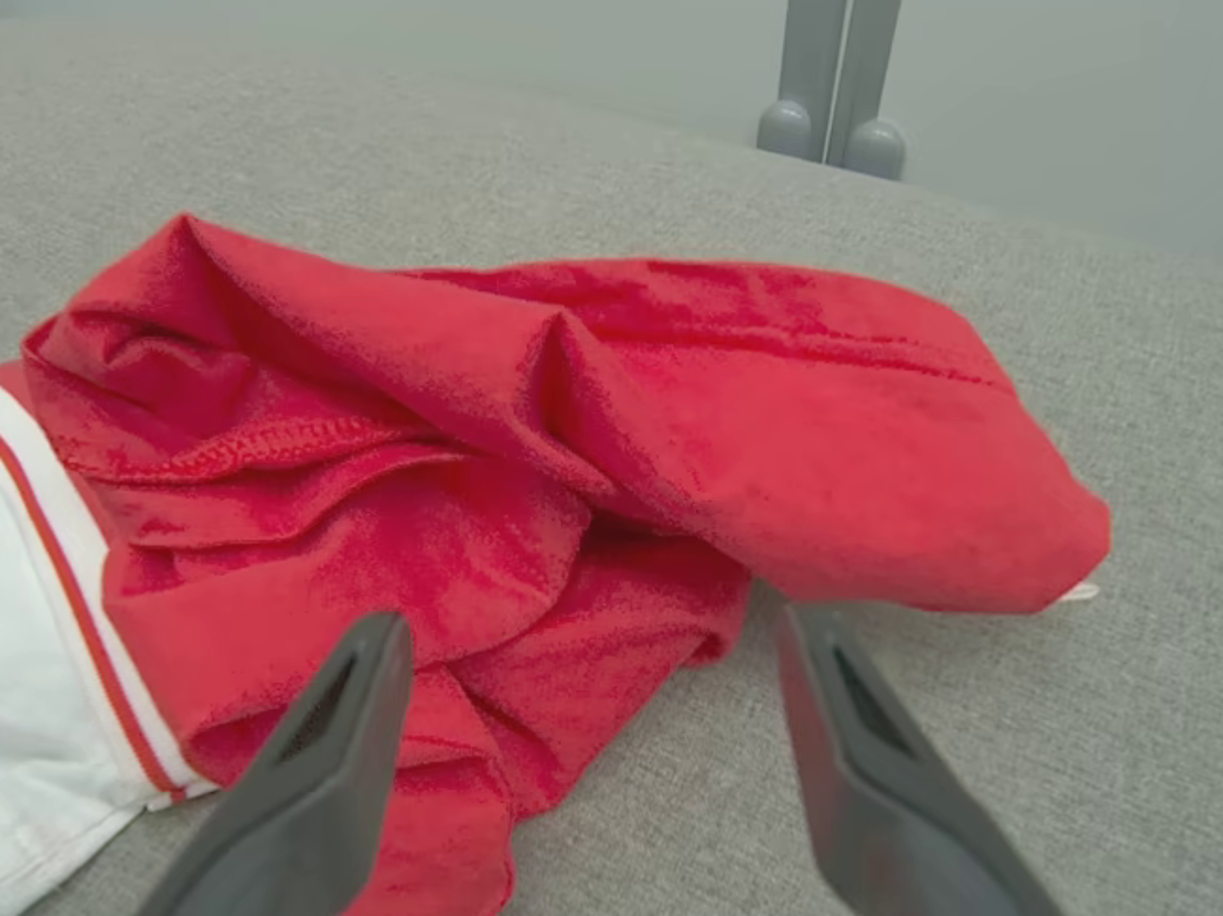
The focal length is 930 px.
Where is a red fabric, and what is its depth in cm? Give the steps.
Location: (524, 450)
Opposite edges: (146, 682), (844, 276)
Size in pixels = √((844 − 146)² + (682 − 276)²) = 807 px
Actual size ≈ 15.3 cm
Distance = focal length × actual size / size in pixels = 930 × 15.3 / 807 = 17.6 cm
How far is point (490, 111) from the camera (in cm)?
41.2
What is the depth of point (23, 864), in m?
0.197
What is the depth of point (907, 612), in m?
0.226
